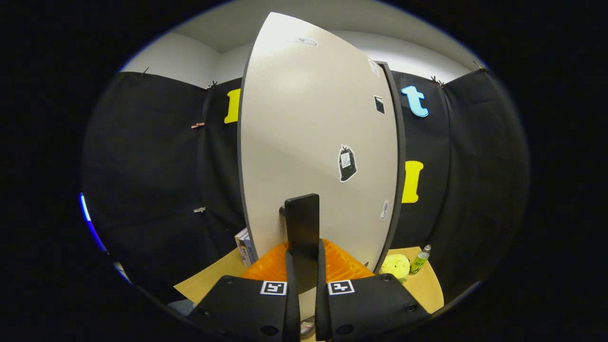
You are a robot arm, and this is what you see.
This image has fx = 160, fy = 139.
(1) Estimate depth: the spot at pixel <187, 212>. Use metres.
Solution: 0.737 m
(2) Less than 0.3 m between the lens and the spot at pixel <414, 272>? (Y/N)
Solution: N
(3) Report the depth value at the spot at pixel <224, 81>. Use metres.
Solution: 0.798 m
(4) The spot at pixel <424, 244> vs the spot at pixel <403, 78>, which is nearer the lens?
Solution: the spot at pixel <403, 78>
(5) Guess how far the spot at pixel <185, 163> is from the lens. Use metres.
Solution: 0.745 m
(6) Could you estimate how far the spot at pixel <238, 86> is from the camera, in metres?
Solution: 0.768 m
